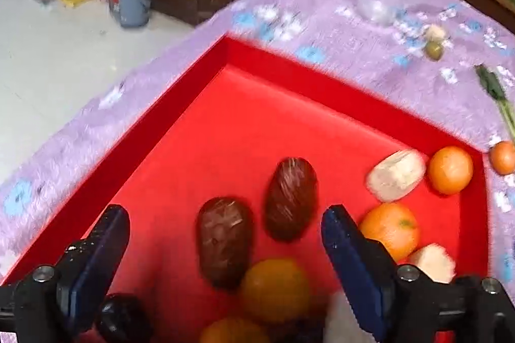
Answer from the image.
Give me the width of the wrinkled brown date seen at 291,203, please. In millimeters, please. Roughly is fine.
About 28 mm
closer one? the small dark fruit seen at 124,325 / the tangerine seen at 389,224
The small dark fruit
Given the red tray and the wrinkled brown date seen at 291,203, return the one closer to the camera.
The wrinkled brown date
